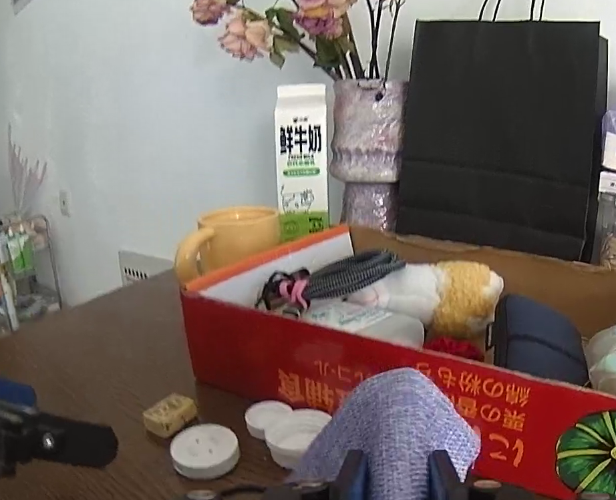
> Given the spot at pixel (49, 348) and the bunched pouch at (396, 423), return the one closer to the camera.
The bunched pouch at (396, 423)
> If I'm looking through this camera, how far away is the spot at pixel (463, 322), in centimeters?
35.7 centimeters
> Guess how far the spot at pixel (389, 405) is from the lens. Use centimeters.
13.3 centimeters
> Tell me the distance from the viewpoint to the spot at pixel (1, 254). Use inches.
61.4 inches
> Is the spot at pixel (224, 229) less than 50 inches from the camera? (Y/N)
Y
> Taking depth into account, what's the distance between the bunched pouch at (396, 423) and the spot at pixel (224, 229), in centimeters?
42.8 centimeters
